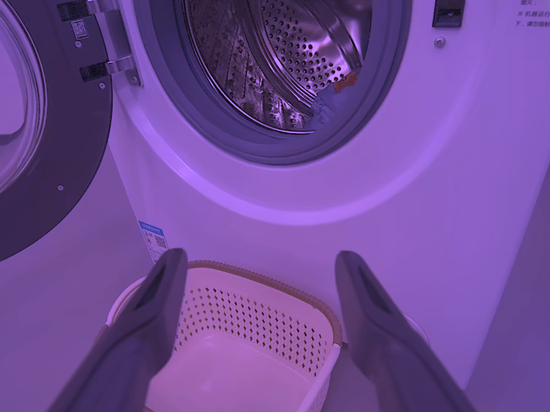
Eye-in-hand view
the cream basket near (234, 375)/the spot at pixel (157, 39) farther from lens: cream basket near (234, 375)
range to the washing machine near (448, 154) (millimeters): 337
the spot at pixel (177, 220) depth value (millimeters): 614
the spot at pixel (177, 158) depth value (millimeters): 546
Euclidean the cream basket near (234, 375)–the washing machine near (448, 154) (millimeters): 423
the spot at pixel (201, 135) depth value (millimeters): 507
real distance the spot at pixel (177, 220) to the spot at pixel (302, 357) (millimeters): 283
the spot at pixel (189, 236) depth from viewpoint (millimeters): 620
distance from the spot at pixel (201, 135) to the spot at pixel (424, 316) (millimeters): 354
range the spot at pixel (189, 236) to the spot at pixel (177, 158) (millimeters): 141
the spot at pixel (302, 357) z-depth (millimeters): 539
